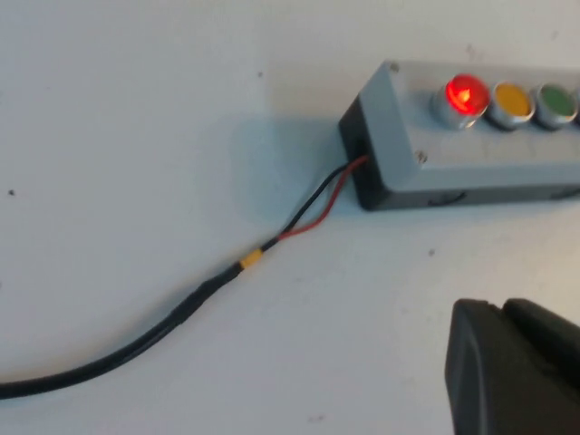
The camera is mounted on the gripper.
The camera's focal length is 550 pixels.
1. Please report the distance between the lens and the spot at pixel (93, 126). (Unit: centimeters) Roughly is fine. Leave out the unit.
34
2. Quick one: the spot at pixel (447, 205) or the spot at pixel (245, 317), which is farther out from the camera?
spot at pixel (447, 205)
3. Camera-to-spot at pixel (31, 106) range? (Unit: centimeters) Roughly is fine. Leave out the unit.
33
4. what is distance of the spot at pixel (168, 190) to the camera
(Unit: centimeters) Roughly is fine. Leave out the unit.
34
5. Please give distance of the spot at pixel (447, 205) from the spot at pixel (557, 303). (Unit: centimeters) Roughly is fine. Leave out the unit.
10
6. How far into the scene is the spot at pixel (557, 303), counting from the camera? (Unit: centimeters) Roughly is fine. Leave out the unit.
37
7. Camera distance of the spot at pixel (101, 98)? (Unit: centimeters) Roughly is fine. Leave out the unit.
35
